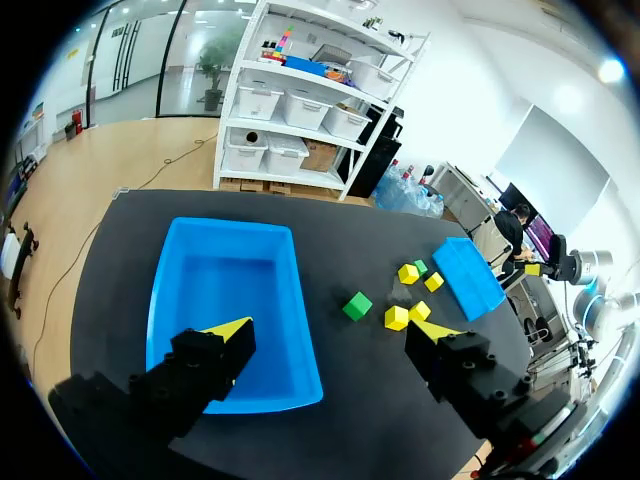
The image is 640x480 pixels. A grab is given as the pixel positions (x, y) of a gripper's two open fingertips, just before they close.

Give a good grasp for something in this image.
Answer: [[403, 262], [418, 287]]

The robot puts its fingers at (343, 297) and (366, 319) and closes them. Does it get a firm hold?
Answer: Yes

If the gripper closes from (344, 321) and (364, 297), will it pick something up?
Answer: Yes

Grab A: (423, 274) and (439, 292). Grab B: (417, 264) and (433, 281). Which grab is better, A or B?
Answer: A

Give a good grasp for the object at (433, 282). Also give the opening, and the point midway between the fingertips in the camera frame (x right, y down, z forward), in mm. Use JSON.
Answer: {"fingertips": [[424, 272], [438, 295]], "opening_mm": 65, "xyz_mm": [238, 92, 446]}

